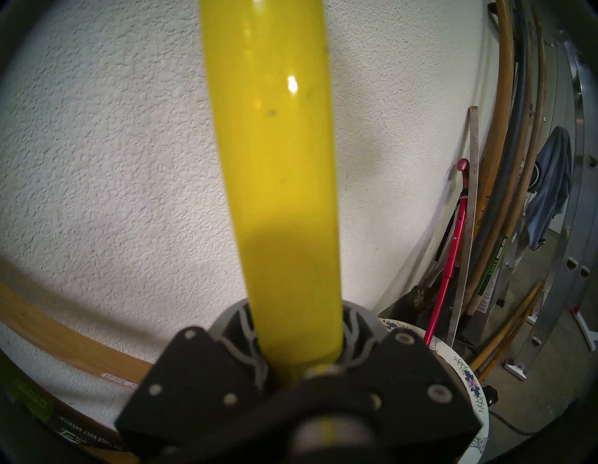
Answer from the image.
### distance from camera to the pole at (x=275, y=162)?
About 6.3 cm

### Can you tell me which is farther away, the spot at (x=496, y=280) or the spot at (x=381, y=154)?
The spot at (x=496, y=280)

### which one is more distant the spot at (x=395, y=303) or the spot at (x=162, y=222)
The spot at (x=395, y=303)

